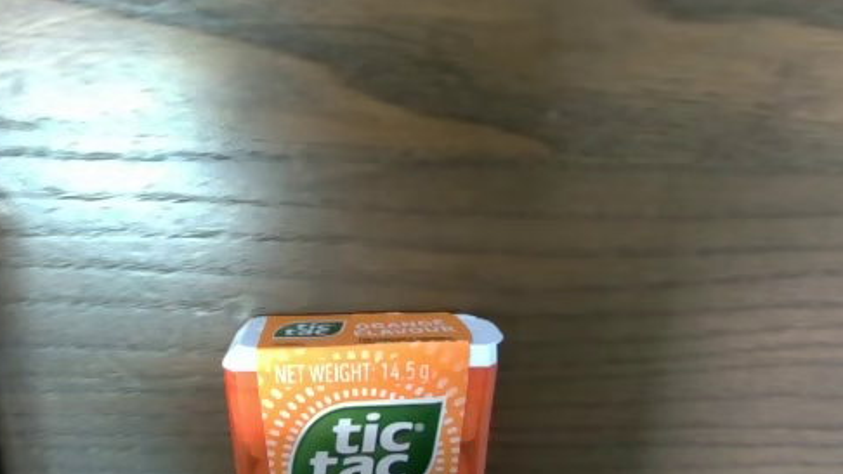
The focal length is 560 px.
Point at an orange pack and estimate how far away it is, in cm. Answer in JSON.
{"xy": [359, 388], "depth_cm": 7.9}
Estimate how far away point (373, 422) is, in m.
0.081
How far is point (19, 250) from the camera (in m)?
0.086
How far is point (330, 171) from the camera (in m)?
0.085
